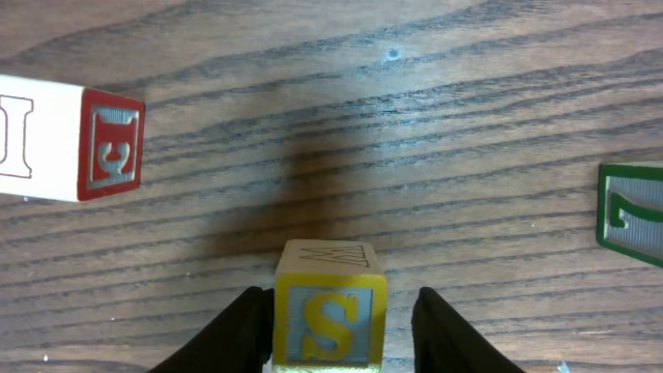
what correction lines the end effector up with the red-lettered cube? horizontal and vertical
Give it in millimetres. left by 64, up by 50
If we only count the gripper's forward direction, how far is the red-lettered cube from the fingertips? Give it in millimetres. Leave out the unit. 10
